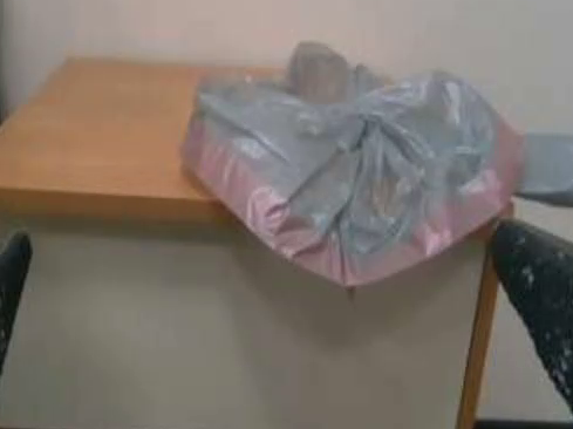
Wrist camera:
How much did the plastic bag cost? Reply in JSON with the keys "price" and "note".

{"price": null, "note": "The photo doesn't show what the bag cost, so I can't tell."}

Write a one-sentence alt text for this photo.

A crumpled grey and pink plastic bag hangs over the edge of a wooden tabletop, with dark gripper fingers at both sides of the view.

Please report the distance between the lens and the bag at <352, 170>. Answer in cm. A rough figure will do. Leave out the unit.

39

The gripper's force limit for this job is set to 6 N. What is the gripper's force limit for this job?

It is 6 N.

Check whether the table at <99, 142> lies at a greater depth than the spot at pixel <134, 67>.

No.

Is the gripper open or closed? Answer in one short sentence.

The gripper is open, with its two fingers wide apart.

how far away is the spot at pixel <40, 260> from the camera in this shot
Answer in cm. A rough figure will do. Leave out the unit.

40

What's the distance to the spot at pixel <15, 211> from the camera position (cm)? A rough figure will do. Leave out the unit.

38

